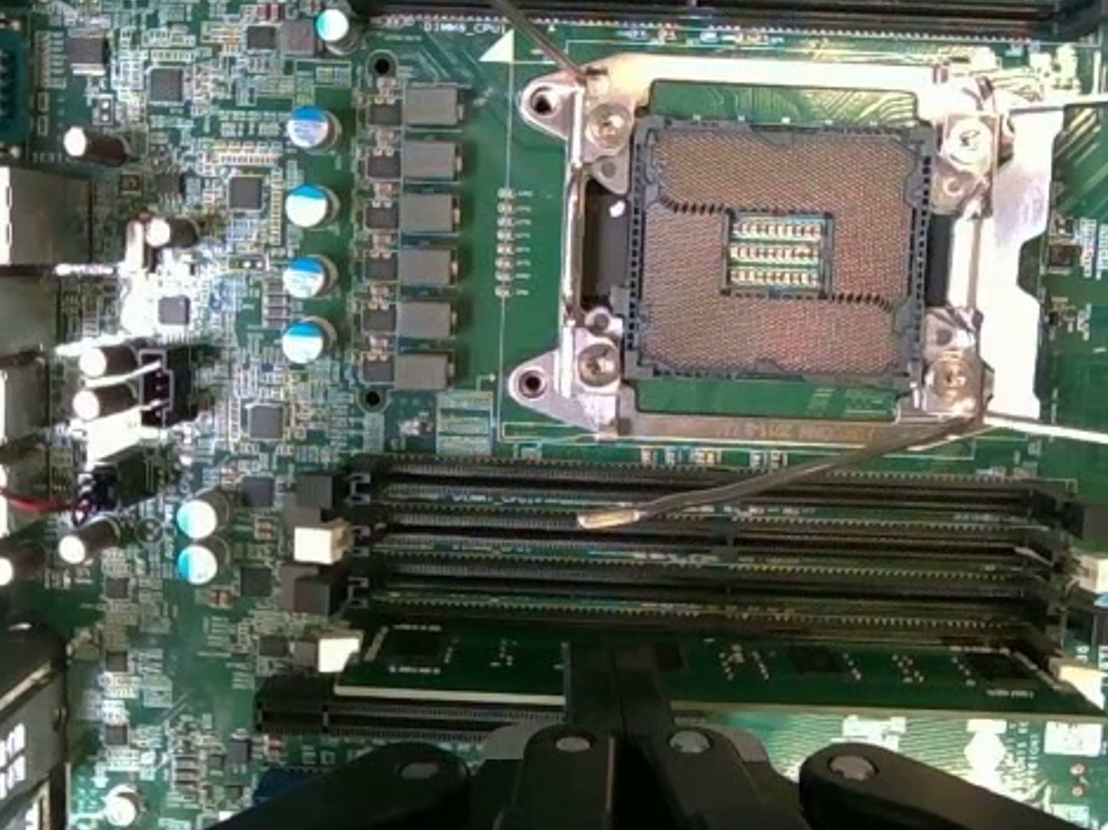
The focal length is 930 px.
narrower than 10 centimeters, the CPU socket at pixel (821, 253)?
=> yes
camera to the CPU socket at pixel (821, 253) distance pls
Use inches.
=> approx. 7.2 inches
